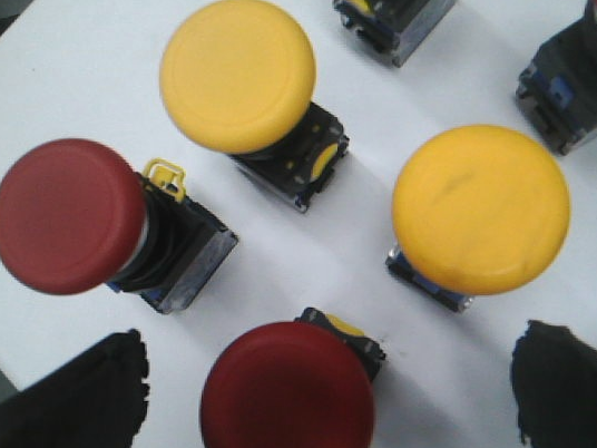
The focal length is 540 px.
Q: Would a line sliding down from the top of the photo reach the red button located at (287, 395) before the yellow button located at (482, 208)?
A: no
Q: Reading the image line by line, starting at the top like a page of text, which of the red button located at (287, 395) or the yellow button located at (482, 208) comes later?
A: the red button
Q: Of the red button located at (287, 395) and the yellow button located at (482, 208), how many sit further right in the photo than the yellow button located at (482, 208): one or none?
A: none
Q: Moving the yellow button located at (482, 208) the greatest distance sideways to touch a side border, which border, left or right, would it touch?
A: left
